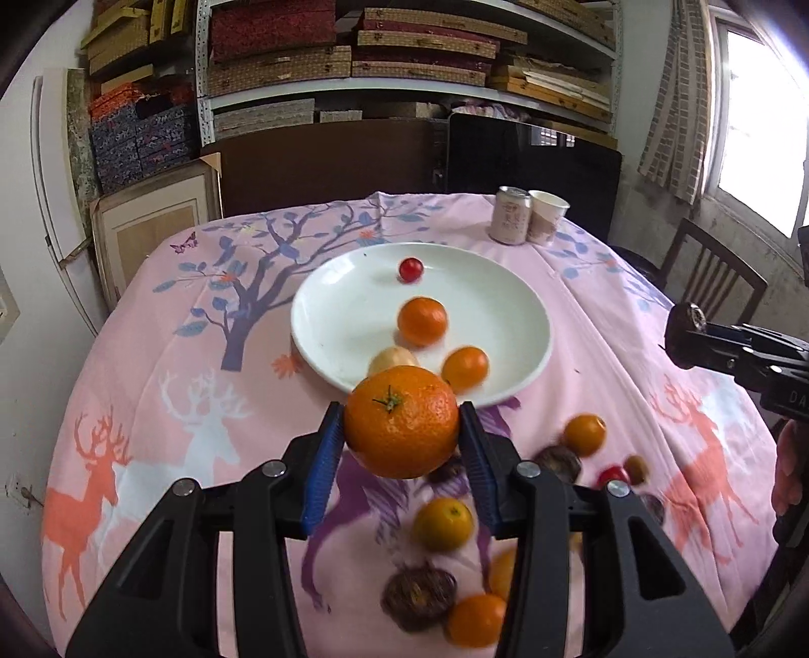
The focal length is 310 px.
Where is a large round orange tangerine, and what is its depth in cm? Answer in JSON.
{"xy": [400, 421], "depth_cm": 10.1}
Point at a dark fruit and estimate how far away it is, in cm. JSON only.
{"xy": [560, 460], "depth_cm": 19.3}
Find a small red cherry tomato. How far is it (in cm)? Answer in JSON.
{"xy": [411, 268], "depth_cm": 36.6}
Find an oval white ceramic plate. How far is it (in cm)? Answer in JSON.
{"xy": [347, 307], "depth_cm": 33.3}
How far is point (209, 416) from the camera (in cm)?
22.5
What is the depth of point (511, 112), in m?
1.107
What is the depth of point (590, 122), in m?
1.089
